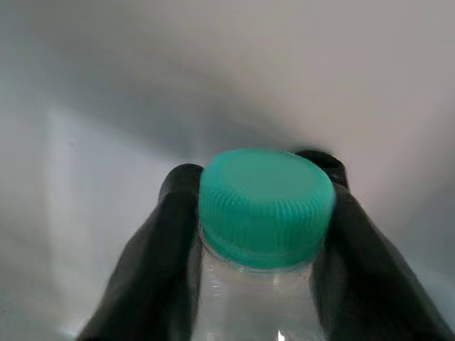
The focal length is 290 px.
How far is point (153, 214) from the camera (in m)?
0.068
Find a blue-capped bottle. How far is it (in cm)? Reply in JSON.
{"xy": [267, 200], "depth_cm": 6.1}
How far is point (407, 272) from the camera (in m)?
0.061
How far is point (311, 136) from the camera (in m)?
0.090
